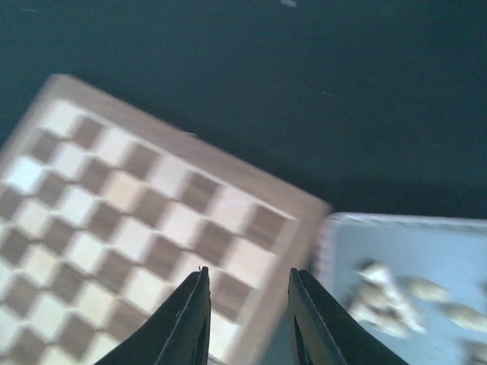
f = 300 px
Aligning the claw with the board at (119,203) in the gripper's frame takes 109 millimeters left and 55 millimeters down.
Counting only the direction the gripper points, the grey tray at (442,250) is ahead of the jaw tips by 121 millimeters.
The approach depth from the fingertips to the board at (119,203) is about 148 millimeters.
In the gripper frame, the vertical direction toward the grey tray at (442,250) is down.
